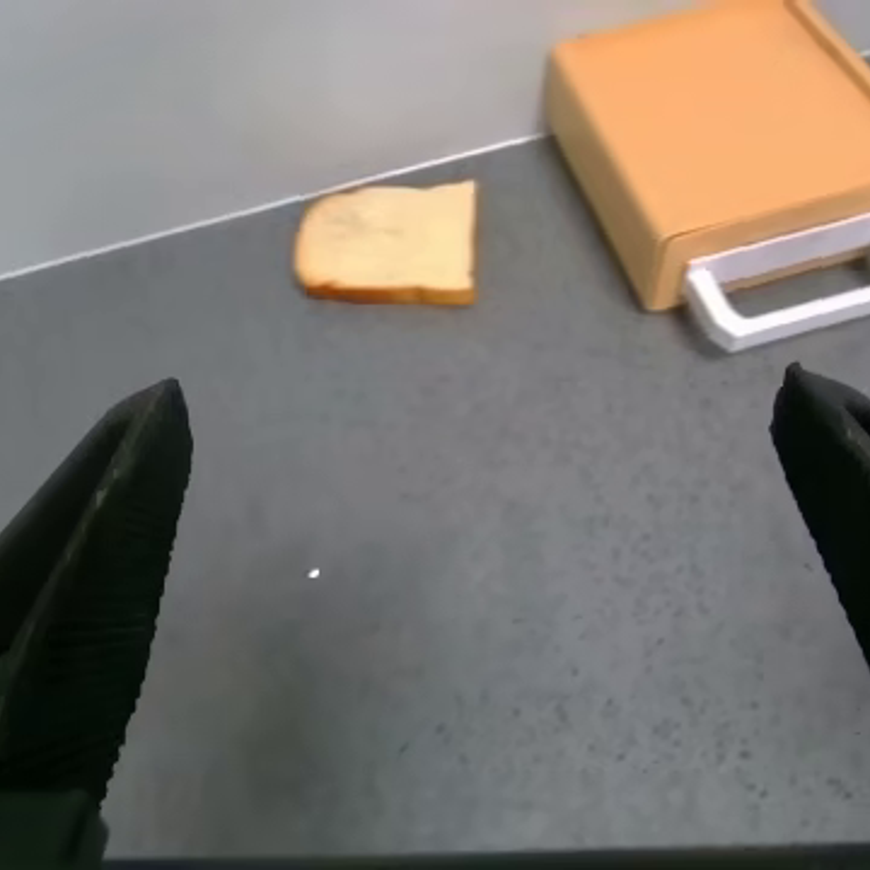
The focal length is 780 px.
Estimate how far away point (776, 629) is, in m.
0.423
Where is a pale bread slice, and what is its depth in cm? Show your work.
Location: (383, 240)
Endpoints: (296, 242), (472, 242)
Apparent size = 472 − 296 = 176 px
Physical size ≈ 13.2 cm
Depth = focal length × physical size / apparent size = 780 × 13.2 / 176 = 58.5 cm
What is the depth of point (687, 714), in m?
0.405
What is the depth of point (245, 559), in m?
0.477
